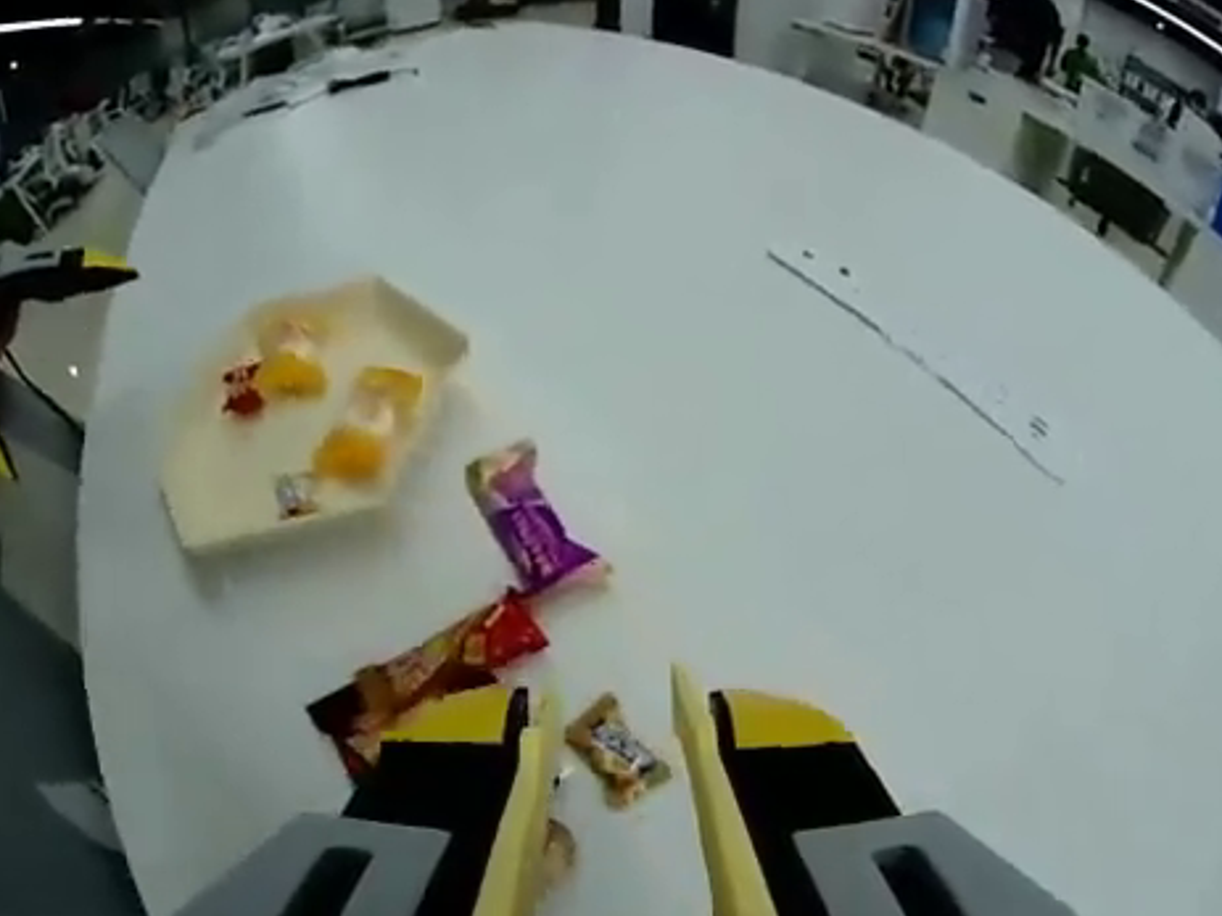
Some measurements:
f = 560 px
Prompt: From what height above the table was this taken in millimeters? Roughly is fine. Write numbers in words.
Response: two hundred thirty-three millimetres

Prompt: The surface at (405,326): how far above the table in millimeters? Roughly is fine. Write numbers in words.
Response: eighteen millimetres

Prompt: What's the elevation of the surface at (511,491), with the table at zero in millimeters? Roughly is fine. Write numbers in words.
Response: seventeen millimetres

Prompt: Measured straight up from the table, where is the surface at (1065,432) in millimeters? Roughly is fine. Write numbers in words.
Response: zero millimetres

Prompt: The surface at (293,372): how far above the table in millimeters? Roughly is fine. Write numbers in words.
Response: twenty-two millimetres

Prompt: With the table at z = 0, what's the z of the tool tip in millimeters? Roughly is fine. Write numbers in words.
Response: one hundred millimetres

